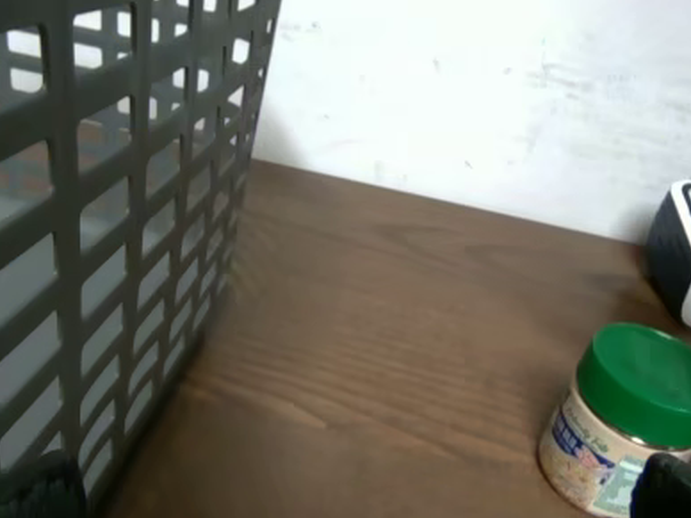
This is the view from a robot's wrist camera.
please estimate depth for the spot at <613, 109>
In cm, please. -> Roughly 54.9 cm.
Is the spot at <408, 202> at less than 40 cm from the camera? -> No.
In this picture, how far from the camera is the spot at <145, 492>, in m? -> Roughly 0.268 m.
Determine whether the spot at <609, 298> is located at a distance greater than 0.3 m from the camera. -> Yes.
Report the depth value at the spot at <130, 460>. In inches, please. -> Roughly 11.1 in.
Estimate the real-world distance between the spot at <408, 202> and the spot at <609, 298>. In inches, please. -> Roughly 8.5 in.
